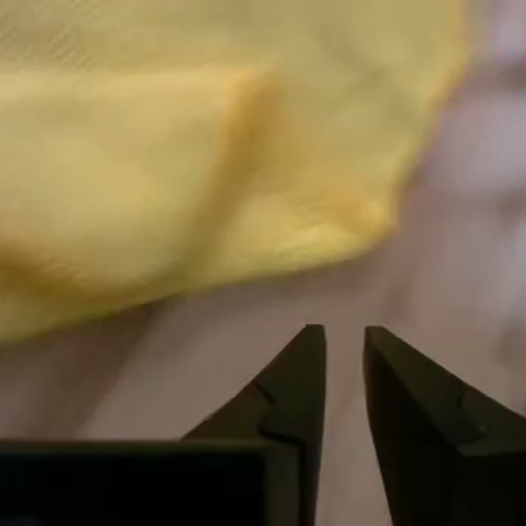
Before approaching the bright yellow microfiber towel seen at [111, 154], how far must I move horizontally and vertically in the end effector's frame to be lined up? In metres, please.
left by 0.053 metres / up by 0.043 metres
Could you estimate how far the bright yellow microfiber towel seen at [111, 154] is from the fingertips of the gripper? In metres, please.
0.069 metres
